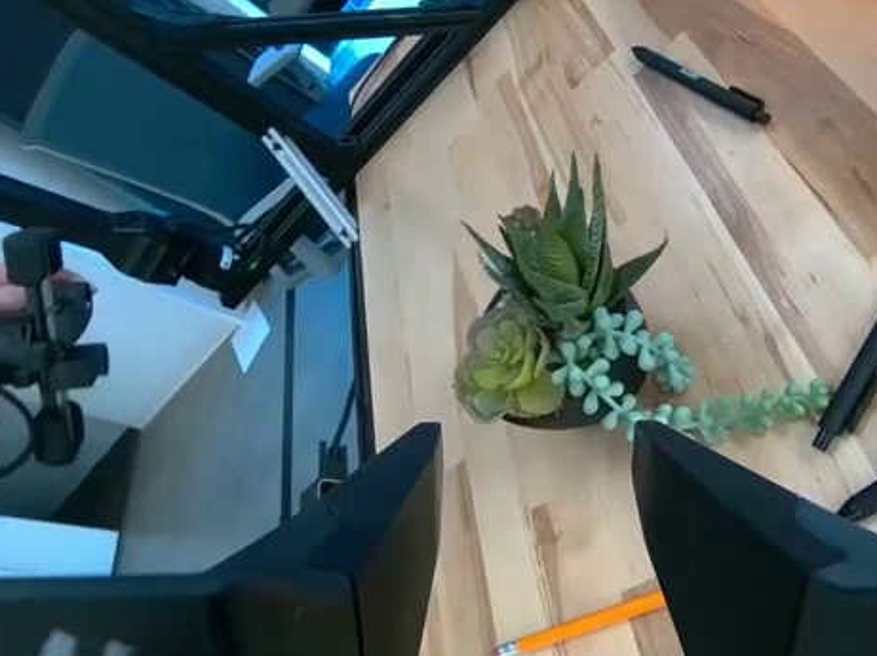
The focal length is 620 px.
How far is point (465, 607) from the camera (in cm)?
38.1
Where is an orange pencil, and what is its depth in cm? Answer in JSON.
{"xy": [617, 615], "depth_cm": 30.5}
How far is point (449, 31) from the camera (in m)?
0.625
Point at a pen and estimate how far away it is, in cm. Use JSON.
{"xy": [858, 388], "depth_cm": 26.1}
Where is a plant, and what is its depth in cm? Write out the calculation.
Location: (558, 276)
Opposite edges: (507, 291), (605, 211)
Apparent span = √((605 - 507)² + (291 - 211)²) = 127 px
Real span ≈ 6.0 cm
Distance = focal length · real span / apparent span = 620 · 6.0 / 127 = 29.3 cm
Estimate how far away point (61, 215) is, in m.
0.684
